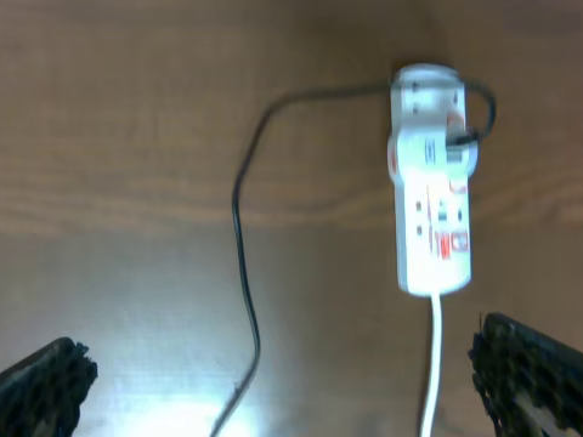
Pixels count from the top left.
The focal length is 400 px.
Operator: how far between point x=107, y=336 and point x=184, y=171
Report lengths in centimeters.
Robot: My estimate is 17.1 cm.
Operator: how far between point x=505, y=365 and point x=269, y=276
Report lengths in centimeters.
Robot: My estimate is 30.5 cm.
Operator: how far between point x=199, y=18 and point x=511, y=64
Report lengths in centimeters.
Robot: My estimate is 31.3 cm.
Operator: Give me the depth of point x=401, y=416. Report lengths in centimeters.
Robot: Looks like 39.6 cm.
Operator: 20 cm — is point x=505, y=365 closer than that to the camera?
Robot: yes
